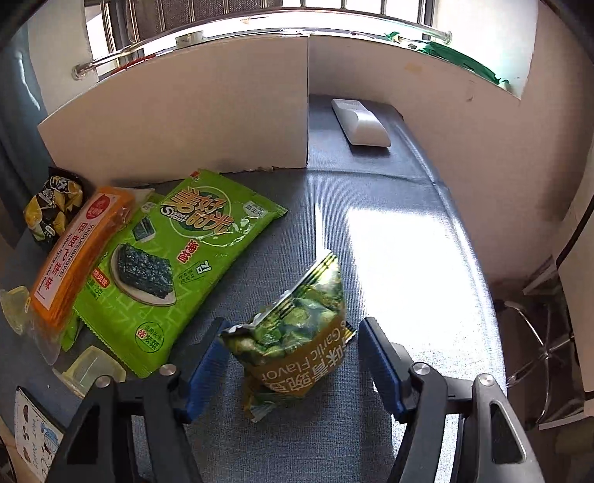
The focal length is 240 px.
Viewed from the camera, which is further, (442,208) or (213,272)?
(442,208)

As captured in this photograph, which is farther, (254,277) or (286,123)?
(286,123)

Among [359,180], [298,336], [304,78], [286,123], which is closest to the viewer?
[298,336]

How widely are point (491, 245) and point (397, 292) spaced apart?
771mm

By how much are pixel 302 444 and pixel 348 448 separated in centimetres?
2.3

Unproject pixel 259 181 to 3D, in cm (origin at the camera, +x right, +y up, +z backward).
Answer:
(-3.2, 5.2, -20.0)

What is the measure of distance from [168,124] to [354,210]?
0.549 feet

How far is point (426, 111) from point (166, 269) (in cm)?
48.6

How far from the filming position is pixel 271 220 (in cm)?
16.0

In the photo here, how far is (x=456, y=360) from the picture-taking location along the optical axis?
0.11m

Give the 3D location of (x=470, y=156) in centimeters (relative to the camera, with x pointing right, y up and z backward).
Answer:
(39.0, 20.1, -41.4)

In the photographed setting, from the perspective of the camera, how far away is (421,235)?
163 mm

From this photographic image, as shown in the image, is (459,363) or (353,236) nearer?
(459,363)

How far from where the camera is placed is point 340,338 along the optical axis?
9.1cm

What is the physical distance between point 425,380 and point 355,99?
43.8 centimetres

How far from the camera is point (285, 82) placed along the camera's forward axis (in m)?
0.15

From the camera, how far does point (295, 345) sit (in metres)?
0.08

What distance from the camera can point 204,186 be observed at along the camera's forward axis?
0.521 ft

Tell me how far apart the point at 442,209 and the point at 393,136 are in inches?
5.22

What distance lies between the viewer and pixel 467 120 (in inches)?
13.90

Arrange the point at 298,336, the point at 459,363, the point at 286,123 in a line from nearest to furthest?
the point at 298,336, the point at 459,363, the point at 286,123

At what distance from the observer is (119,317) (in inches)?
3.95

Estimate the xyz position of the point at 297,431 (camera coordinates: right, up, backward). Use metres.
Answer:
(0.000, -0.090, -0.088)
